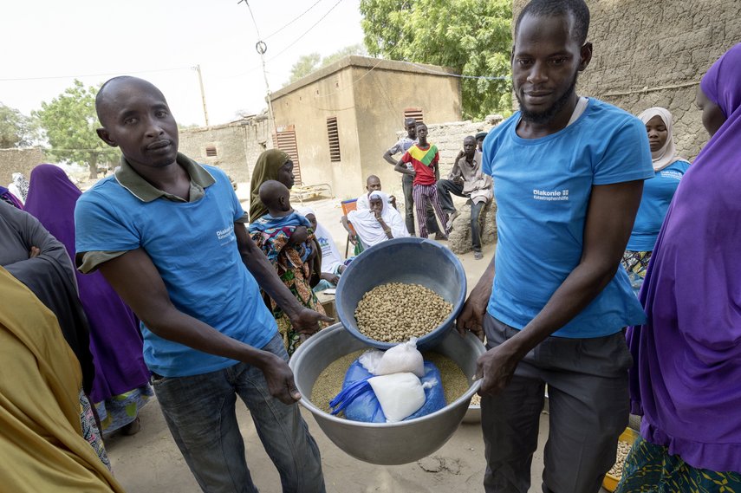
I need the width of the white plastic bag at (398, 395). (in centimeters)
14.9
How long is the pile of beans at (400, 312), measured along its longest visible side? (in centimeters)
30.5
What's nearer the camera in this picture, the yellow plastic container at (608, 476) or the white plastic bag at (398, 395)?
white plastic bag
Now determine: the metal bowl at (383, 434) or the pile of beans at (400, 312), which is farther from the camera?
pile of beans
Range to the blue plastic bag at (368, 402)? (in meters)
1.302
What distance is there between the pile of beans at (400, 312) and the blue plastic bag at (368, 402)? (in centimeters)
35.0
